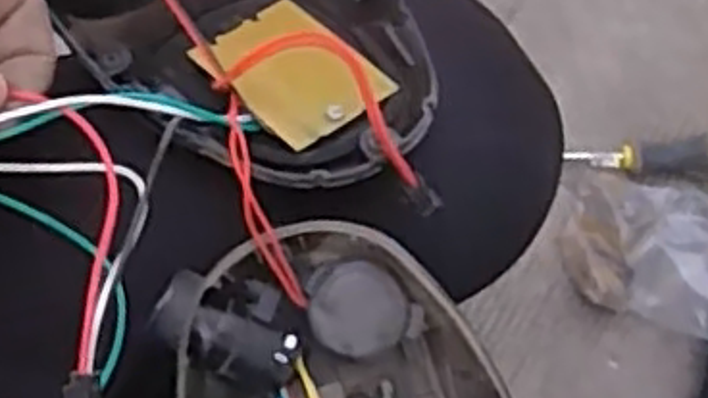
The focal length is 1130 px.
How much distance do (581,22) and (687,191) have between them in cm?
15.9

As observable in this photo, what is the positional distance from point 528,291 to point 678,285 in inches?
4.27

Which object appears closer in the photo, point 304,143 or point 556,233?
point 304,143

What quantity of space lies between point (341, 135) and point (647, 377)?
22.27 inches

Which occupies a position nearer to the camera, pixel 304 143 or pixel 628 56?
pixel 304 143

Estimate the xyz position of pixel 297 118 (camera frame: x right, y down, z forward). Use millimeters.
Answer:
(-18, -25, 353)

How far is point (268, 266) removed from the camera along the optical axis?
13.56 inches

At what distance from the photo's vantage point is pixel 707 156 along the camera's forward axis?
841mm

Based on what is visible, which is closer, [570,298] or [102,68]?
[102,68]

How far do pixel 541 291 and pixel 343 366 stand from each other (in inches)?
18.73

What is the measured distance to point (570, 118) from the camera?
87.8 cm

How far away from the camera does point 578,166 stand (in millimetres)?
845

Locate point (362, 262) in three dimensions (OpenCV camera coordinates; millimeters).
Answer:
(3, 20, 352)

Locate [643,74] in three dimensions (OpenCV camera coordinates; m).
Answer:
(0.226, -0.097, 0.888)

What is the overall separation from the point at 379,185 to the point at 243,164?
4.1 cm

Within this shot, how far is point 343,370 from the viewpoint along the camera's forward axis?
1.208 ft

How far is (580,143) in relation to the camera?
0.88 meters

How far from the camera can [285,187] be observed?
33.6 cm

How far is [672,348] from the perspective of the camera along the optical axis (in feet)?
2.78

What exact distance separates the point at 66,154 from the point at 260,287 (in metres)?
0.07

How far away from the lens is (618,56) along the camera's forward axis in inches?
35.00
